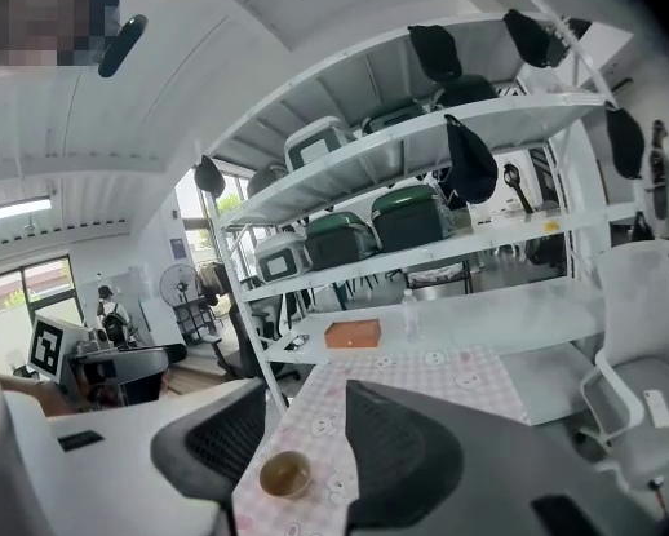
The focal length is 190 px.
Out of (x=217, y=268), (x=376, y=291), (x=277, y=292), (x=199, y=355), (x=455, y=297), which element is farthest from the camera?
(x=217, y=268)

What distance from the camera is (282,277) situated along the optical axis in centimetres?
105.7

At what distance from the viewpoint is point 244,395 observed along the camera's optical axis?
6.6 cm

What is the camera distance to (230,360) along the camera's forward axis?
1.381 meters

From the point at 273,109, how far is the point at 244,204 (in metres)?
0.513

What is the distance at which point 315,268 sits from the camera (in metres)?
0.944

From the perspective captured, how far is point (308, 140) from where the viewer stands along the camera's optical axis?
0.801 meters

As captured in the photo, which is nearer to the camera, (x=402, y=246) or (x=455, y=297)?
(x=402, y=246)

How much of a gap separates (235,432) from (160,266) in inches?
169.88

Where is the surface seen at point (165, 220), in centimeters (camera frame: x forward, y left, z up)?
(329.3, 362.0, 114.8)

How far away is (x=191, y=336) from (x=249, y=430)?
4080 millimetres

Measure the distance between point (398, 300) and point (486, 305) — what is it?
1.856 m

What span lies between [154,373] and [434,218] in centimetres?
89.6

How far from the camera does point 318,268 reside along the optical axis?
36.89 inches

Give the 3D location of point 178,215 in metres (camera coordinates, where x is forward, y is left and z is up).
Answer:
(3.642, 3.563, 1.334)

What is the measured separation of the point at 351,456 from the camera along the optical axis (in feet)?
1.085

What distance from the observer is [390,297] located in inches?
116.98

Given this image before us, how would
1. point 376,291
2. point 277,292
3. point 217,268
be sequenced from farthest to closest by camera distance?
point 217,268
point 376,291
point 277,292

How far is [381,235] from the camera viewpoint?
0.836 meters

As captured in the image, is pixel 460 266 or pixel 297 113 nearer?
pixel 297 113

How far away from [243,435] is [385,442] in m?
0.061

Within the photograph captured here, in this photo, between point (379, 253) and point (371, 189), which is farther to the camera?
point (371, 189)

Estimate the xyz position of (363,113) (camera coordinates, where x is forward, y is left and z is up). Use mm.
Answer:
(1056, -204, 953)
